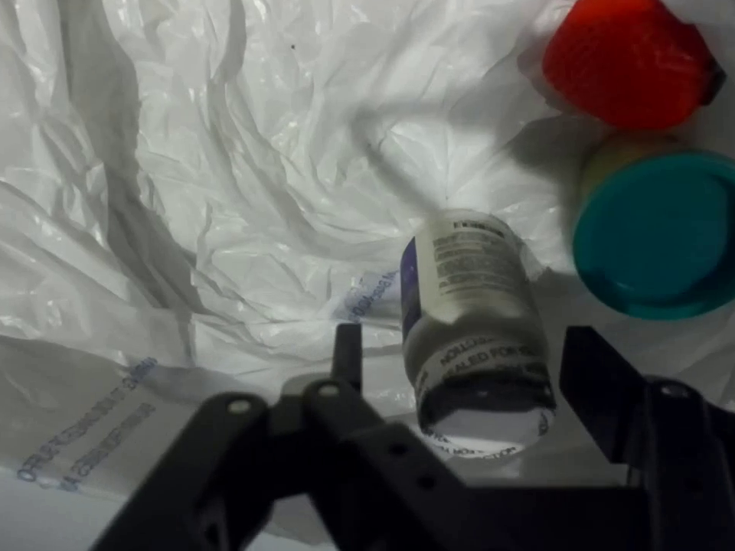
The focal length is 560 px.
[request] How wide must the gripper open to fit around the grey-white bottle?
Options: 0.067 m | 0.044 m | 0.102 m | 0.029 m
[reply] 0.044 m
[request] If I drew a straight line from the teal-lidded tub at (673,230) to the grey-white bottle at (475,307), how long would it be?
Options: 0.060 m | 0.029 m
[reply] 0.060 m
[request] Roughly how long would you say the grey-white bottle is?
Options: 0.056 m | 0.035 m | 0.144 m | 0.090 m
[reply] 0.090 m
